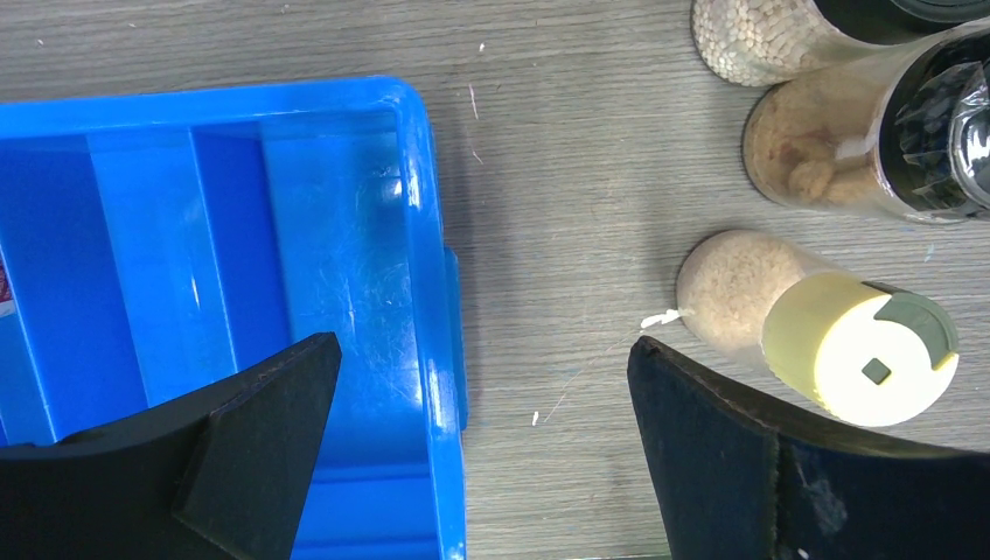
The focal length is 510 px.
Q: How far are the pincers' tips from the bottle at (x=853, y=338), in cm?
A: 12.1
